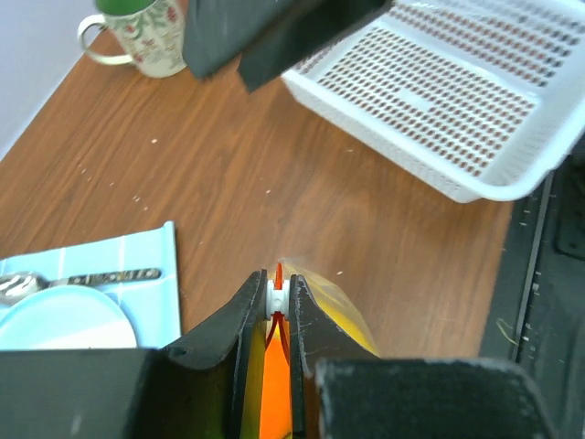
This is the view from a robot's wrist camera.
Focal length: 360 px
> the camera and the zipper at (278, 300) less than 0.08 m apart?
no
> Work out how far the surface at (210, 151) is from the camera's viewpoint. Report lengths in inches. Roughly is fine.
I'd say 19 in.
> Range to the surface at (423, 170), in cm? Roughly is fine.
It's roughly 39 cm from the lens.
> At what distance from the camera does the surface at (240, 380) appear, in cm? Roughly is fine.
Looks like 8 cm.
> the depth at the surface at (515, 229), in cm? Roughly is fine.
That's 41 cm.
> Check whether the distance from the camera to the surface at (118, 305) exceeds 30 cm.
yes
